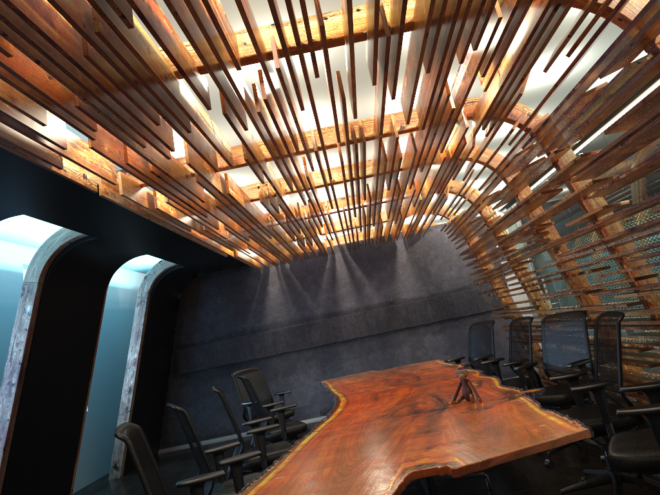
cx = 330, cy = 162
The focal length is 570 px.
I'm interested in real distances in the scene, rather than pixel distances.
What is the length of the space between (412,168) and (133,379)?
20.2ft

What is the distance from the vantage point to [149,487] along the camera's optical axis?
2895 mm

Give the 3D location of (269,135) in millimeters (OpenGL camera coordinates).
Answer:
(-436, 196, -4089)

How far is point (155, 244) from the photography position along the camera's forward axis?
24.6ft

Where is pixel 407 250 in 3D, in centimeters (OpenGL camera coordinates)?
(152, -172, -1109)

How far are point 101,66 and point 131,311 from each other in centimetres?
1007

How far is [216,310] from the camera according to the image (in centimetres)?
1100

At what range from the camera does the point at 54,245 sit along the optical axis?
6447 mm

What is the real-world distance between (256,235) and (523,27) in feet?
16.9

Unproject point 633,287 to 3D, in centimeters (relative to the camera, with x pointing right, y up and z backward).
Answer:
(233, -96, -434)

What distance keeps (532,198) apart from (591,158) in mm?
1552

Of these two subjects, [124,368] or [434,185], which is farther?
[124,368]

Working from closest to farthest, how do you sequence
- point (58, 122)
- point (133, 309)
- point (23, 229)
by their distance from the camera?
point (58, 122)
point (23, 229)
point (133, 309)

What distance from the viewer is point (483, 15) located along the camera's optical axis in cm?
309

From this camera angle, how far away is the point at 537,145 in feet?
15.6

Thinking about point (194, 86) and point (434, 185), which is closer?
point (194, 86)

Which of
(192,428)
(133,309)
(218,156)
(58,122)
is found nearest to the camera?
(58,122)

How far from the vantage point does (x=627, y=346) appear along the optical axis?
194 inches

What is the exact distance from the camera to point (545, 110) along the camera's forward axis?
23.0ft

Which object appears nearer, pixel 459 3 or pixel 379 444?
pixel 459 3

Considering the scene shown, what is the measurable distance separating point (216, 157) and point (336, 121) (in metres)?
1.55

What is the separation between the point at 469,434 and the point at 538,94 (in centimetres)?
428

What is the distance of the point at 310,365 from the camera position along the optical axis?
10.6 m
